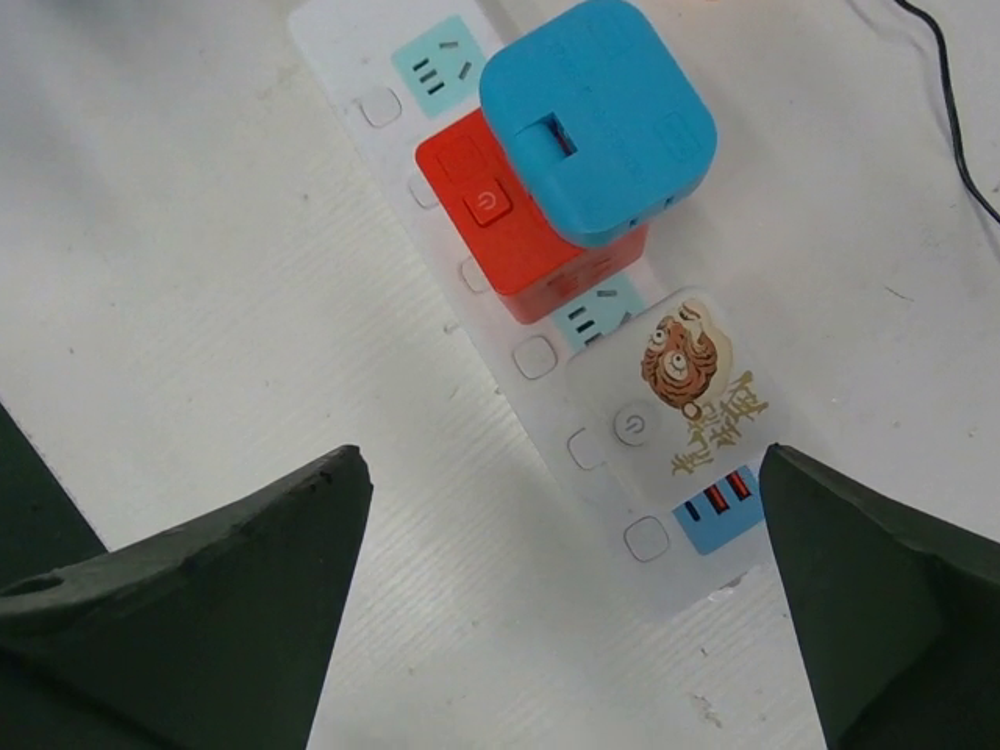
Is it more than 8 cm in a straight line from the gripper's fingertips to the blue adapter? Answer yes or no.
Yes.
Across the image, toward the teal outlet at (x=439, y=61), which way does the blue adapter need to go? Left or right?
Left.
